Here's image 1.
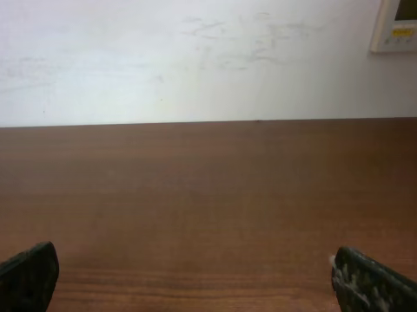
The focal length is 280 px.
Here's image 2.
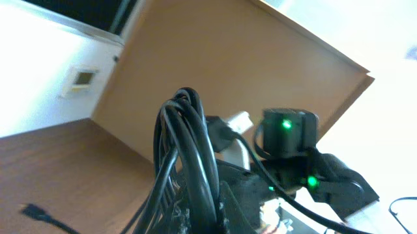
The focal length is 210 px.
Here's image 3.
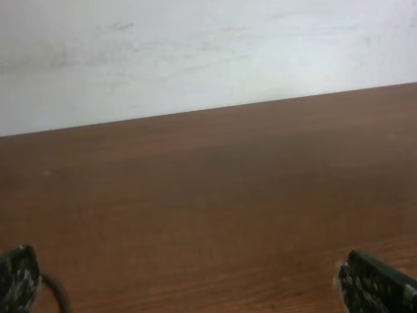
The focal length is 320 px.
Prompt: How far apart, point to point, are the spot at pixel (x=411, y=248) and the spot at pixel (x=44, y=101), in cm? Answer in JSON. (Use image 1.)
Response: {"value_cm": 68.2}

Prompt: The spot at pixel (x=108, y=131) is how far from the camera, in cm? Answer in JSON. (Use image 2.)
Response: {"value_cm": 97.4}

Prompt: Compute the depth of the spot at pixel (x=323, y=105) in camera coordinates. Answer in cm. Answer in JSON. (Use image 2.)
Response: {"value_cm": 77.1}

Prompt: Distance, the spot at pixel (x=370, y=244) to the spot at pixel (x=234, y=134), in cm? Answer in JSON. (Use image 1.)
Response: {"value_cm": 31.3}

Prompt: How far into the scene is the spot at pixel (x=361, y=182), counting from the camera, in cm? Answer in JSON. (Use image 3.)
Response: {"value_cm": 40.0}

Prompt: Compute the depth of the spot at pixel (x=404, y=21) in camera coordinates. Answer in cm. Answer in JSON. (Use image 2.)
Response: {"value_cm": 161.9}

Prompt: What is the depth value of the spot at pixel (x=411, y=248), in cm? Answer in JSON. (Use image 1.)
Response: {"value_cm": 31.6}

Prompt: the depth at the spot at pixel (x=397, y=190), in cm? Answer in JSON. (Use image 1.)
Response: {"value_cm": 40.8}

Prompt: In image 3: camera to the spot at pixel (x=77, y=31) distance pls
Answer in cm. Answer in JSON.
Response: {"value_cm": 53.3}

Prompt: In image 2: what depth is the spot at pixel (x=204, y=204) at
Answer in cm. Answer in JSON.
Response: {"value_cm": 7.5}

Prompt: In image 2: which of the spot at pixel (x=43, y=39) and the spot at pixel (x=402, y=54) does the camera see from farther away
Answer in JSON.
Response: {"value": "spot at pixel (x=402, y=54)"}

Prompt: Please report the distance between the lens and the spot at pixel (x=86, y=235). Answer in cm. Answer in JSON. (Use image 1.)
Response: {"value_cm": 33.4}

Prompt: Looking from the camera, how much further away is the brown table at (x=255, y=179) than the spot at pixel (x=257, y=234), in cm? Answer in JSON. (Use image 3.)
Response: {"value_cm": 8.3}

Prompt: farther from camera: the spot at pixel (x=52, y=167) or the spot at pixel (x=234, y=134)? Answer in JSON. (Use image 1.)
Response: {"value": "spot at pixel (x=234, y=134)"}

